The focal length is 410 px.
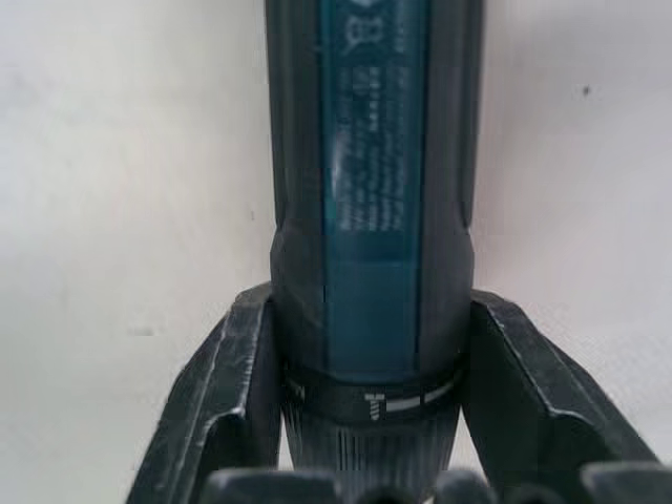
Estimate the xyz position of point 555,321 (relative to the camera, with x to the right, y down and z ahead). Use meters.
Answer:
(0.056, 0.019, 0.105)

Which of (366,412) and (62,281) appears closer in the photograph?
(366,412)

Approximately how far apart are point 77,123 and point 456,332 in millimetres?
90

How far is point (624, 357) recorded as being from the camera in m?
0.109

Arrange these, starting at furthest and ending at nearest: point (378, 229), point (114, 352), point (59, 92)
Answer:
point (114, 352), point (59, 92), point (378, 229)

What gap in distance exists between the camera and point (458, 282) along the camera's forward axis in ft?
0.232

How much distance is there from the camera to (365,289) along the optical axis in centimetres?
6.4

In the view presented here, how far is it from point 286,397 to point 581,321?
0.254 ft

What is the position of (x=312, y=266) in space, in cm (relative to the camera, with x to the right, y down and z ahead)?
(-0.4, 0.3, 6.5)

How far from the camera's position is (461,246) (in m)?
0.070

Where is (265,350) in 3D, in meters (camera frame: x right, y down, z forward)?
(-0.012, 0.018, 0.071)

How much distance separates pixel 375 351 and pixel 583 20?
0.077 meters

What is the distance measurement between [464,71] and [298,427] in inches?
2.75

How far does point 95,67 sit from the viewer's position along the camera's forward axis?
0.280ft

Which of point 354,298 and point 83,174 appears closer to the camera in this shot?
point 354,298

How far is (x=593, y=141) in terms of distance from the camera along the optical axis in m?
0.088

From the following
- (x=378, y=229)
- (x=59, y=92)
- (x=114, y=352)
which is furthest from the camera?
(x=114, y=352)

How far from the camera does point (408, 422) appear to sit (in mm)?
74

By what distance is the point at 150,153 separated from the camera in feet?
0.299

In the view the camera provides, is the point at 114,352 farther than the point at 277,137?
Yes

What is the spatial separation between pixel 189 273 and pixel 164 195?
0.019 meters

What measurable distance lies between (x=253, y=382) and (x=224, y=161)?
50 mm

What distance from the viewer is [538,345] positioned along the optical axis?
2.62 inches
